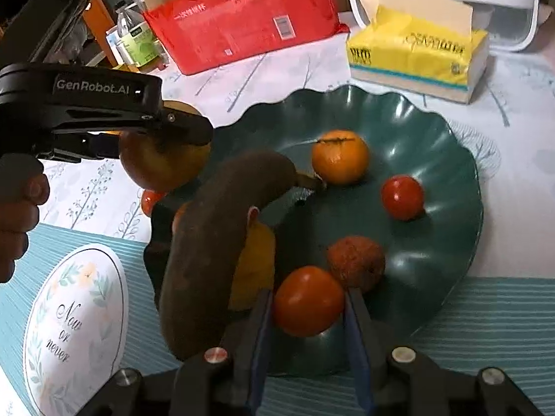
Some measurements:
**Question:** Where along the depth axis is the wrinkled brown fruit, counting from the camera? (Unit: cm)
**Answer:** 15.3 centimeters

**Question:** hey which is further back, the red tomato or the brown banana
**Answer:** the red tomato

**Question:** open gripper how much for the mandarin? (Unit: cm)
**Answer:** 4.0 centimeters

**Question:** Camera distance of the apple? (Unit: cm)
**Answer:** 17.8 centimeters

**Question:** Depth reading at the orange-red persimmon? (Unit: cm)
**Answer:** 11.1 centimeters

**Question:** How far is the mandarin from where the picture was taken? (Unit: cm)
**Answer:** 19.5 centimeters

